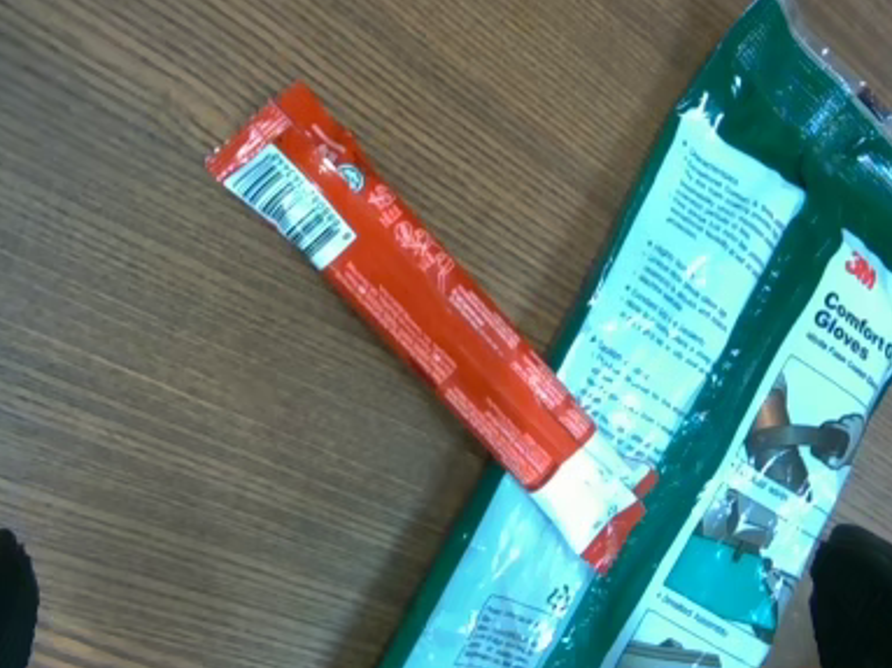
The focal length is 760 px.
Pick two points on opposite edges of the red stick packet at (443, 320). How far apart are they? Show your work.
Actual span ≈ 16.1 cm
Edges: (250, 121), (636, 519)
Span in the image = √((636 − 250)² + (519 − 121)²) = 554 px
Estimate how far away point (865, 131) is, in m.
0.25
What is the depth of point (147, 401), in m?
0.19
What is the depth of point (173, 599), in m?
0.20
